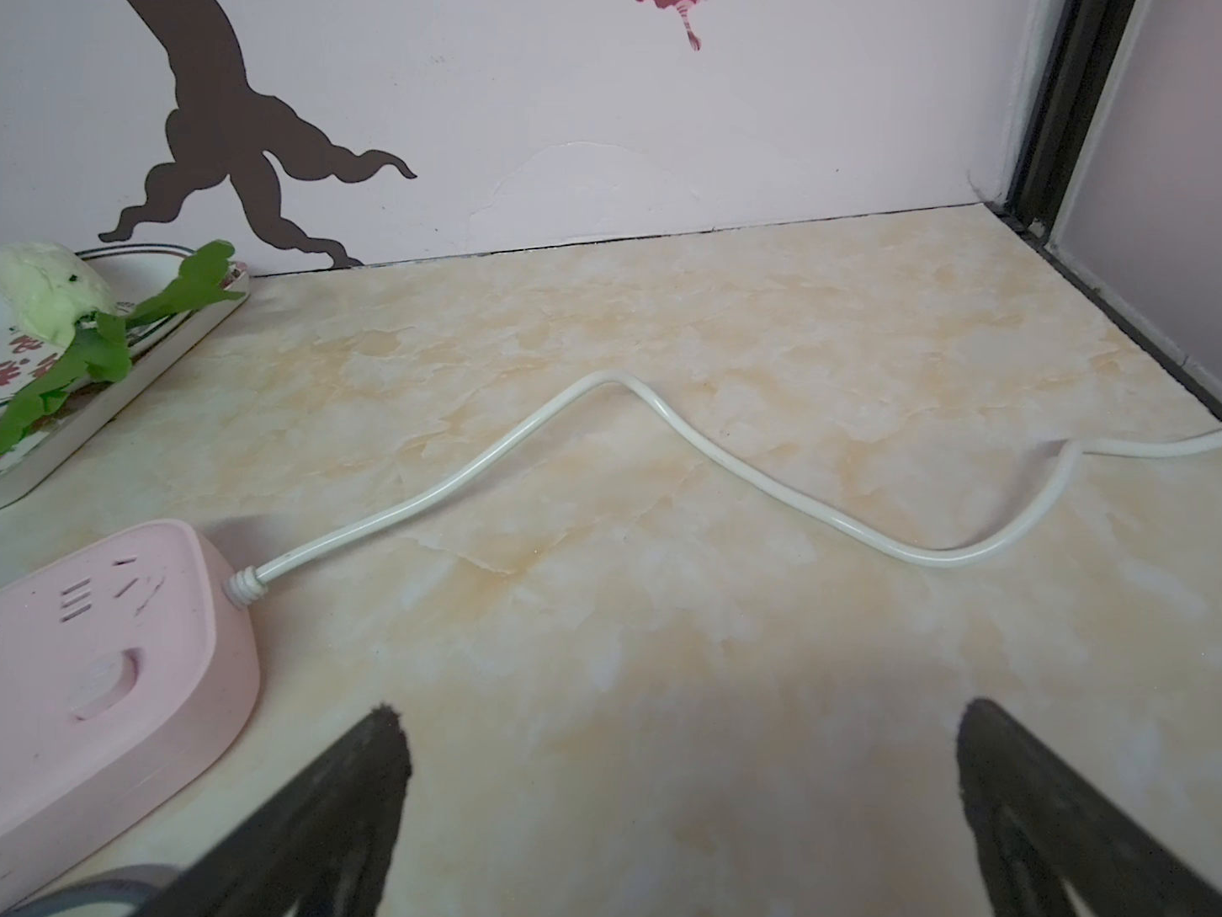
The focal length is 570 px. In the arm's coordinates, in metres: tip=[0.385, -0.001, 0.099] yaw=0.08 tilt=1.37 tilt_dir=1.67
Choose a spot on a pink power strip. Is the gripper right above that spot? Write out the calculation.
Pink power strip: pixel (77, 695)
Where the gripper would land: (710, 897)
Gap right in the image ≈ -0.183 m
Gap up in the image ≈ 0.037 m
Image right, in the arm's axes = (cos(yaw), sin(yaw)) = (cos(0.08), sin(0.08)) = (0.997, 0.080)
Image up, in the arm's axes = (-sin(yaw), cos(yaw)) = (-0.080, 0.997)
Move = gap right * image right + gap up * image up = -0.183 * (0.997, 0.080) + 0.037 * (-0.080, 0.997) = (-0.185, 0.022) m
New position = tip + move = (0.385, -0.001) + (-0.185, 0.022) = (0.200, 0.021) m
Distance to move = sqrt((-0.185)^2 + 0.022^2) = 0.186 m
Lined up (within 0.02 m)? 0.186 >= 0.02, so no
